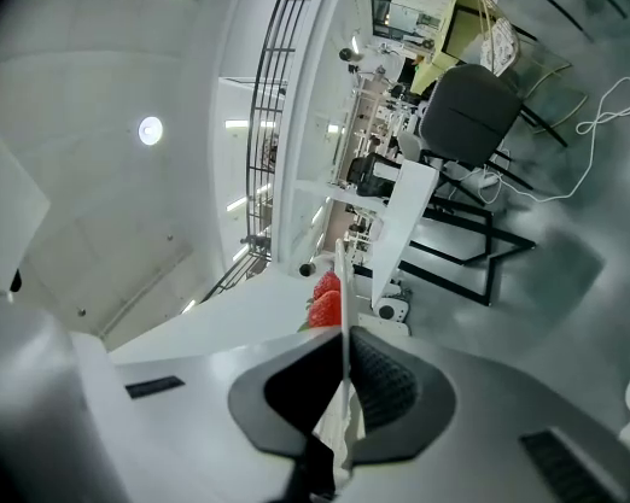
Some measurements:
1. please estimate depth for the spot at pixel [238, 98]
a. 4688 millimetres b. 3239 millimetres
a
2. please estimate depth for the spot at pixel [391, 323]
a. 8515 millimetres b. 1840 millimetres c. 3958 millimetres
b
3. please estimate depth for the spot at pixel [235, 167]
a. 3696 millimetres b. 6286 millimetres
b
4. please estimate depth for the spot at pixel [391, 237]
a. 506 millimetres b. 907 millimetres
b
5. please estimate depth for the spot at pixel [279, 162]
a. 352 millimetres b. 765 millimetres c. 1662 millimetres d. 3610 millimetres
d
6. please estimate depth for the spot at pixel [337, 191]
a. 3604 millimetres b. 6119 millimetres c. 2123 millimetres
a
